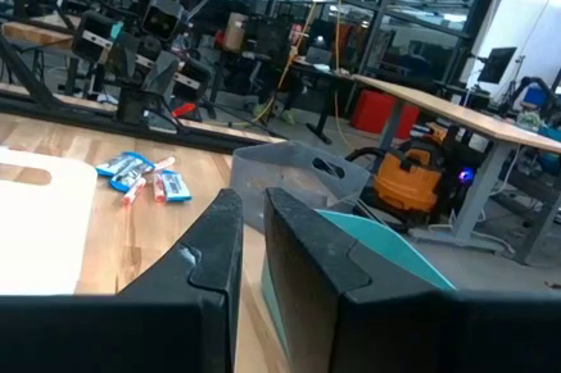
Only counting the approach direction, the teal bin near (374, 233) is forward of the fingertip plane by 28.0cm.
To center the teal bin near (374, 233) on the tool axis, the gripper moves 14.9cm right and 19.3cm down.
